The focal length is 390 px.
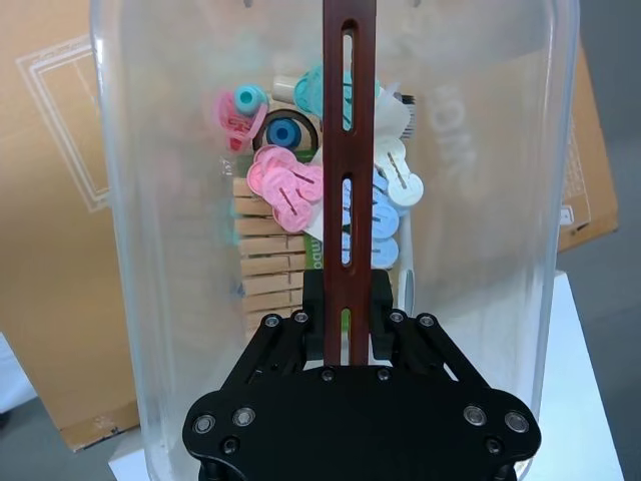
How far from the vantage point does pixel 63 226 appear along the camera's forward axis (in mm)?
376

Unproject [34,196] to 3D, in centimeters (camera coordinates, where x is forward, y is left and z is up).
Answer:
(36.9, 26.9, 4.2)

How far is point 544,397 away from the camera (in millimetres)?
426

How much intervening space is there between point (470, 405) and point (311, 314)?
68 millimetres

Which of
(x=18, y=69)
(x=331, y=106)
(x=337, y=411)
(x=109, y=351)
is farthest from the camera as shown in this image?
(x=109, y=351)

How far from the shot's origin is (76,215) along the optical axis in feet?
1.23

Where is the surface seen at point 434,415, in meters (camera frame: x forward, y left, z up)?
(0.108, -0.032, -0.048)

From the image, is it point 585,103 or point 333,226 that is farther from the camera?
point 585,103

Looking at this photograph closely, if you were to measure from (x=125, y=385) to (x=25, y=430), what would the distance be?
75.8 centimetres

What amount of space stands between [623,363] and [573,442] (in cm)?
87.9

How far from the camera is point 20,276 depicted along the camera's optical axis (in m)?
0.38

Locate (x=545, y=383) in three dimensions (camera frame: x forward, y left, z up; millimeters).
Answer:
(424, -247, -155)

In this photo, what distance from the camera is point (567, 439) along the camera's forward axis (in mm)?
437

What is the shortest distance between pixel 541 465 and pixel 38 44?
2.182 ft

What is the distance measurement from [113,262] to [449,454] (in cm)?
37.5

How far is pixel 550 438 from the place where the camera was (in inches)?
17.10

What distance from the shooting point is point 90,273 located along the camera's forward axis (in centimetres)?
38.7

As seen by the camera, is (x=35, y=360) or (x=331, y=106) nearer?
(x=331, y=106)

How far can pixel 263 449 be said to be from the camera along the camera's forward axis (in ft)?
0.33

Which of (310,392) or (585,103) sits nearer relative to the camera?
(310,392)

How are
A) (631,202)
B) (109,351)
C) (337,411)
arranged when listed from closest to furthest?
(337,411), (109,351), (631,202)

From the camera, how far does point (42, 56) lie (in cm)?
35.0

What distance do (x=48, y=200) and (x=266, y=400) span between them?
0.36m
